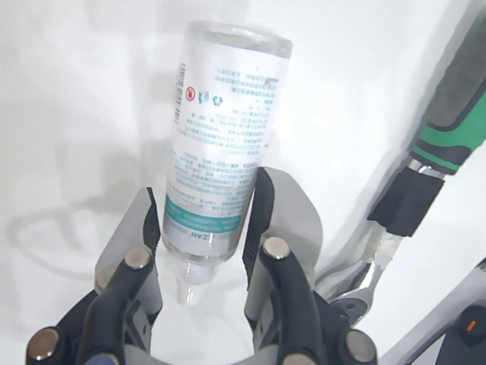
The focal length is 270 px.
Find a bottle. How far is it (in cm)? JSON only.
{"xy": [232, 70], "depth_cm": 8.2}
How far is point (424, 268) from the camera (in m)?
0.172
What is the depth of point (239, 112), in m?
0.088
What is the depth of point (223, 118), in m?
0.089
